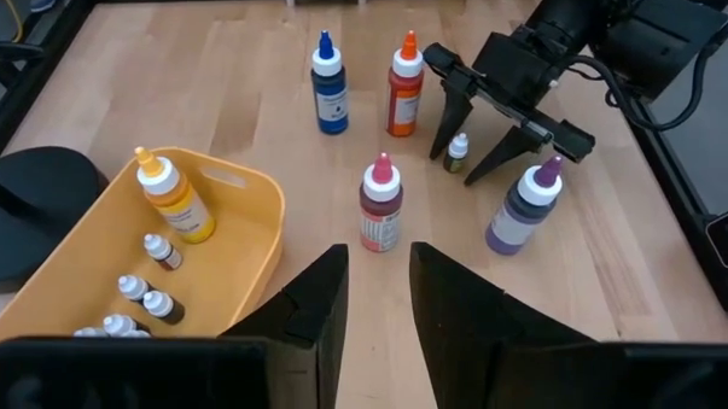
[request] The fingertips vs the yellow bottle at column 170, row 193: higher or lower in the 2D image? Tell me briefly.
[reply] The fingertips are lower in the 2D image.
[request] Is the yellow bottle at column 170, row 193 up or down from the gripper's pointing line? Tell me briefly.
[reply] The gripper should go down.
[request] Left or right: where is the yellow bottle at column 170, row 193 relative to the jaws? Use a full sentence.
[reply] Relative to the end effector, the yellow bottle at column 170, row 193 falls on the left.
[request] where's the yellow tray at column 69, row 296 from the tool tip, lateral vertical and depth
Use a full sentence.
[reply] The gripper-frame move from the fingertips to the yellow tray at column 69, row 296 is 22 cm to the left, 12 cm down and 15 cm forward.
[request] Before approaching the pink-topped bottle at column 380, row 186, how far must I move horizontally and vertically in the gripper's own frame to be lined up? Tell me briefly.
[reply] Move 1 cm to the right and 4 cm down.
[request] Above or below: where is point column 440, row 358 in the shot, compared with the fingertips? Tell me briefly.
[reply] Point column 440, row 358 appears below the fingertips in the shot.
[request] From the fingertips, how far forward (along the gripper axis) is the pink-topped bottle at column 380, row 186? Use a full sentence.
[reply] Only counting the approach direction, the pink-topped bottle at column 380, row 186 is forward of the fingertip plane by 17 cm.
